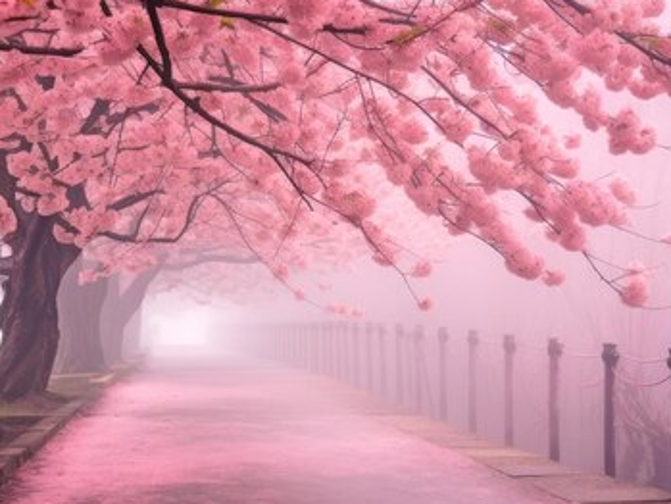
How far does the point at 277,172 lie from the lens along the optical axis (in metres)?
12.9

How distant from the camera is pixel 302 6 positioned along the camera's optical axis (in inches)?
192

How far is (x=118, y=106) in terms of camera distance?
44.2 feet

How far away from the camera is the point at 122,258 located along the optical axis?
1865cm

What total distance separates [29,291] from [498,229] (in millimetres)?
7609

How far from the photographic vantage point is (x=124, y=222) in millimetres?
26101

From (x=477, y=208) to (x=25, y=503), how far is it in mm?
4980

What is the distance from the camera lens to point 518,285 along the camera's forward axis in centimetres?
1945

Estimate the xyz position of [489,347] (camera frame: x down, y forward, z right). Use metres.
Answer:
(2.19, 20.51, 3.52)

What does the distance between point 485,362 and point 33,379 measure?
10876mm

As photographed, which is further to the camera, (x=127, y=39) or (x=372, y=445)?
(x=372, y=445)

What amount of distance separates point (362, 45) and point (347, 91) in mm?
4101

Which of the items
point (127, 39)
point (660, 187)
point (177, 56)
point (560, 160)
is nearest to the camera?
point (127, 39)

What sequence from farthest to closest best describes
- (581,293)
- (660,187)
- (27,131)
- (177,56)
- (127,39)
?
(581,293)
(660,187)
(27,131)
(177,56)
(127,39)

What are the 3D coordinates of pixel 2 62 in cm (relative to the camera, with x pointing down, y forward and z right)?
(-182, 840, -321)

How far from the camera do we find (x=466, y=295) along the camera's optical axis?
24341 mm

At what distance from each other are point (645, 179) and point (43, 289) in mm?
9055

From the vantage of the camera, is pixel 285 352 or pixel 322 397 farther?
pixel 285 352

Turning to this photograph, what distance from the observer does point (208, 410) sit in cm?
1422

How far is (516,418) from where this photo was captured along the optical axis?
17.1 meters

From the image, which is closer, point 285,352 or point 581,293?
point 581,293

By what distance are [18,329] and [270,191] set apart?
4.40 metres

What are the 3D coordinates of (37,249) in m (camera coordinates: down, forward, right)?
(-0.04, 13.07, -4.47)
